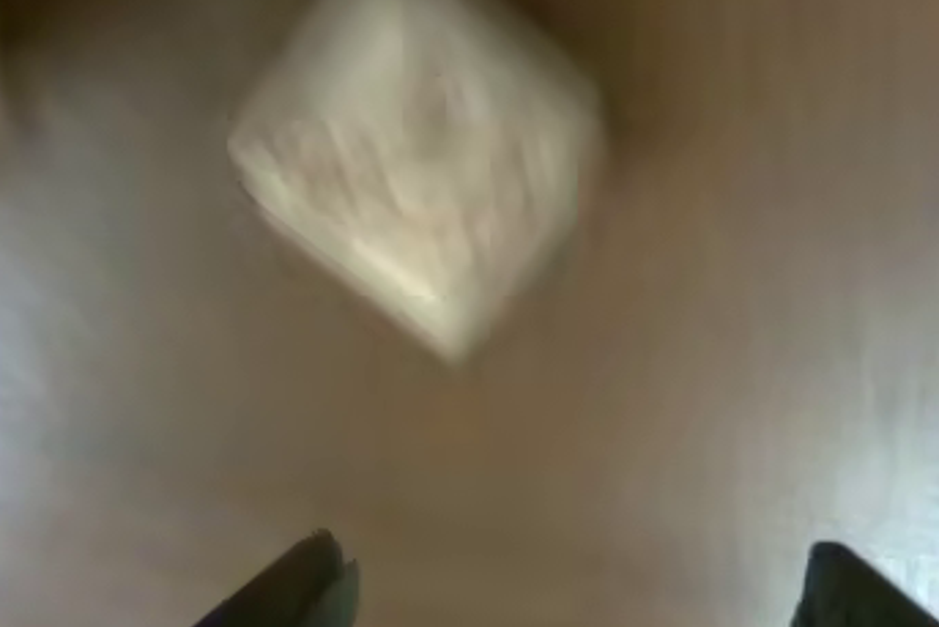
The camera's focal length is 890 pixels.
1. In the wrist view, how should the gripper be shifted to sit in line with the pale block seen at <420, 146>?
1.7 centimetres left and 4.1 centimetres up
